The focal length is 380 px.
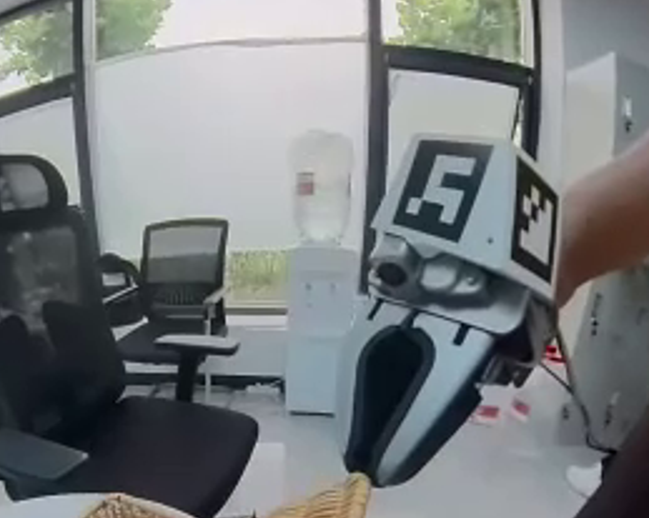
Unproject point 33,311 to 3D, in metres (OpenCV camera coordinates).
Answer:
(-0.688, 0.077, 0.747)

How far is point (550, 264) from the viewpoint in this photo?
0.207m

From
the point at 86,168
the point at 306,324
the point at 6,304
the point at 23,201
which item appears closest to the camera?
the point at 6,304

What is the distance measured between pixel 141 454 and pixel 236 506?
0.650 m

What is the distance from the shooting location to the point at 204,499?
60.8cm

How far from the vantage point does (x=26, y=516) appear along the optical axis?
0.890 ft

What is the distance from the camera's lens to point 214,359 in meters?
2.100

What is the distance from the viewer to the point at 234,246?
237.7 centimetres

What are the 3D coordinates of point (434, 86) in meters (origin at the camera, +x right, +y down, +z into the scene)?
(0.639, -1.016, 2.295)

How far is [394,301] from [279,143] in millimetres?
2212

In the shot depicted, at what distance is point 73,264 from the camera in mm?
915

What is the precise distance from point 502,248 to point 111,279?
2.417 meters

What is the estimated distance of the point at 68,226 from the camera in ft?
3.047

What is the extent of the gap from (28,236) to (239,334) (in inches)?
56.02

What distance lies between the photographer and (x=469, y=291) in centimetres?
20.5

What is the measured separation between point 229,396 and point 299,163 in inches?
50.83

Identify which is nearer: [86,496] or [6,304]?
[86,496]

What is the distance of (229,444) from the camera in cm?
79.5

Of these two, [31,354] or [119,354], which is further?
[119,354]

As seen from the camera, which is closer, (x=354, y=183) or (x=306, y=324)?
(x=306, y=324)

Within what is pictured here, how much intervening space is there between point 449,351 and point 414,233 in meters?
0.068

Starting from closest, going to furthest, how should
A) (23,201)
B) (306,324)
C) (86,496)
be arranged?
(86,496), (23,201), (306,324)

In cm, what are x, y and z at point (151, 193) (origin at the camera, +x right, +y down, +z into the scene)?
(-105.1, -46.0, 231.3)
